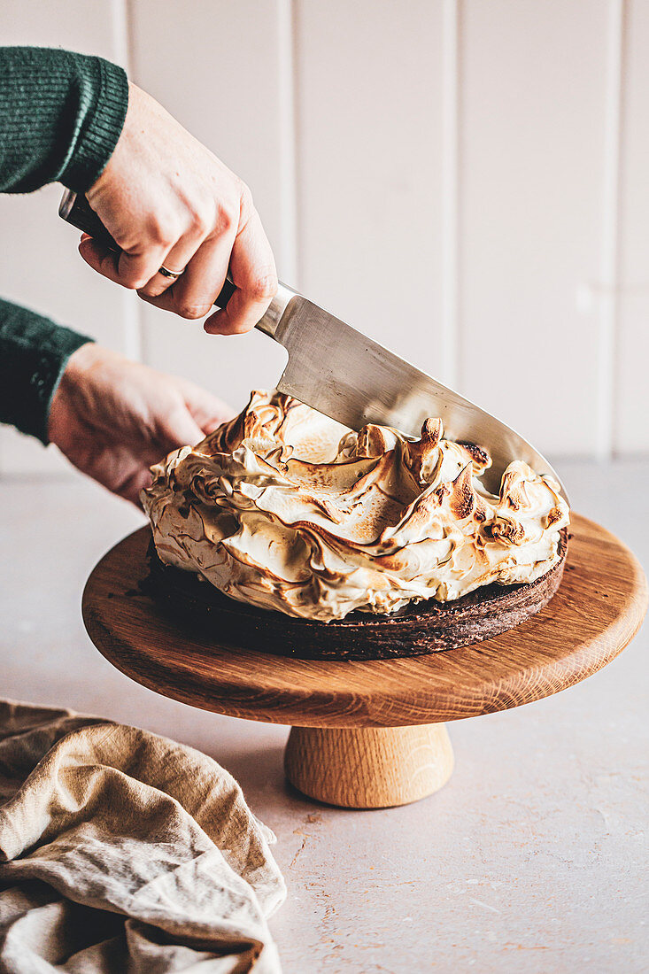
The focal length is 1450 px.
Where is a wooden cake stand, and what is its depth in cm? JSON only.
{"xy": [371, 698], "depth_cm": 69.2}
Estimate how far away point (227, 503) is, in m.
0.747
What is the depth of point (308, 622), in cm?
72.9
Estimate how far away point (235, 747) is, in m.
0.873
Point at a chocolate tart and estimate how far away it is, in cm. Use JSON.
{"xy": [352, 627], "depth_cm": 72.5}
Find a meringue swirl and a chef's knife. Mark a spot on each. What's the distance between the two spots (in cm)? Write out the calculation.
Meringue swirl: pixel (346, 514), depth ≈ 74.5 cm
Chef's knife: pixel (359, 370), depth ≈ 80.8 cm
Gap across the image ≈ 8.0 cm
Depth gap = 80.8 - 74.5 = 6.3 cm
Straight-line distance = sqrt(gap across the image^2 + depth gap^2) = sqrt(8.0^2 + 6.3^2) = 10.2 cm
